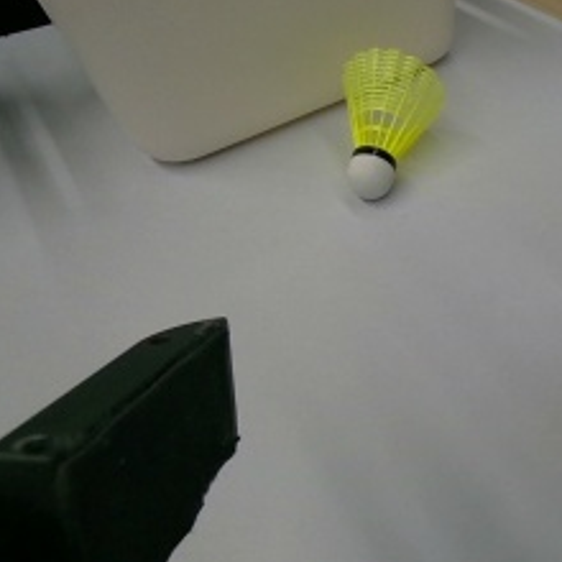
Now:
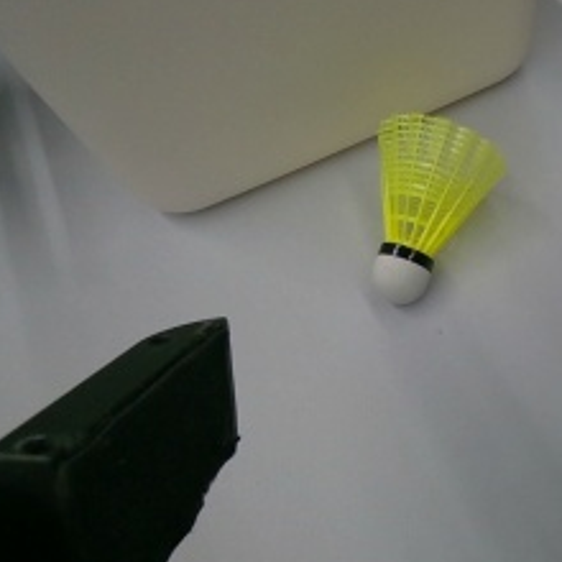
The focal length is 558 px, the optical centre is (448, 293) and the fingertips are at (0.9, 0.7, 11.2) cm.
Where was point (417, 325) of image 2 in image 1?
[388, 215]
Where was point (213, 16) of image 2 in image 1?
out of view
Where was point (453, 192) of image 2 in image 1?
[406, 106]
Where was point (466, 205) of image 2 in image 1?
[417, 119]
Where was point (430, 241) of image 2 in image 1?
[392, 144]
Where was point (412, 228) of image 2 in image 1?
[377, 135]
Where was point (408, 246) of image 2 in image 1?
[375, 146]
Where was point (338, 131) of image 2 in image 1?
[310, 90]
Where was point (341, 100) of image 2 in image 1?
[311, 59]
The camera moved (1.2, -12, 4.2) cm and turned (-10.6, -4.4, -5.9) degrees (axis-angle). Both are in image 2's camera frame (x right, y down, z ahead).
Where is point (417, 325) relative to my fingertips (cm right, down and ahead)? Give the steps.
Same point in image 1: (388, 215)
Lens distortion: small
Without the rotation = (388, 215) rotated by (10.6, 4.4, 5.9) degrees = (444, 103)
Shift in y = 103 - 325 = -222 px
Pixels from centre = 103 - 293 = -190 px
Depth = (focal length * move down - pixels from centre * move ahead) / shift = (558 * (-12) - (-190) * 4.2) / (-222) = (-6696 - (-798)) / (-222) = -5898 / (-222) = 26.6 cm
Right of the camera = (x - centre x) * depth / focal length = (417 - 448) * 26.6 / 558 = -1.5 cm
Down from the camera = (y - centre y) * depth / focal length = (325 - 293) * 26.6 / 558 = 1.5 cm
Offset = (right, down, depth) - fingertips = (-1.5, 1.5, 26.6) - (0.9, 0.7, 11.2) = (-2.4, 0.8, 15.4) cm
Between the fingers? no
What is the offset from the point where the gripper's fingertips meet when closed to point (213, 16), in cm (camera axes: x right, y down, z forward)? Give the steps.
Same point in image 1: out of view, so can't triangulate
Estimated depth ≈ 21.4 cm
Right of the camera = (x - centre x) * depth / focal length = (213 - 448) * 21.4 / 558 = -9.0 cm
Down from the camera = (y - centre y) * depth / focal length = (16 - 293) * 21.4 / 558 = -10.6 cm
Offset = (right, down, depth) - fingertips = (-9.0, -10.6, 21.4) - (0.9, 0.7, 11.2) = (-9.9, -11.3, 10.2) cm
Between the fingers? no
